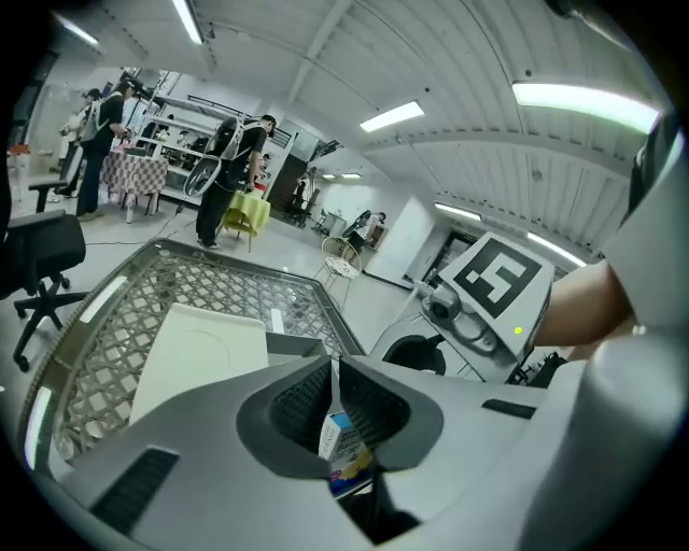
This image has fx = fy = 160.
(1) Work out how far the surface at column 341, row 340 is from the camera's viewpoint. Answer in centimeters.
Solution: 42.7cm.
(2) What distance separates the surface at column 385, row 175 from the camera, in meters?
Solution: 3.877m.
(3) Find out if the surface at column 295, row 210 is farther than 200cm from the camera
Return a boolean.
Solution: True
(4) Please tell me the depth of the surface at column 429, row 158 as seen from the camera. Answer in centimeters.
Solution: 247.8cm.
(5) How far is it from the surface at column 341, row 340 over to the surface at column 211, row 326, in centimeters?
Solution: 32.4cm.
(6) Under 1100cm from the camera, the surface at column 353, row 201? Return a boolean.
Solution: True
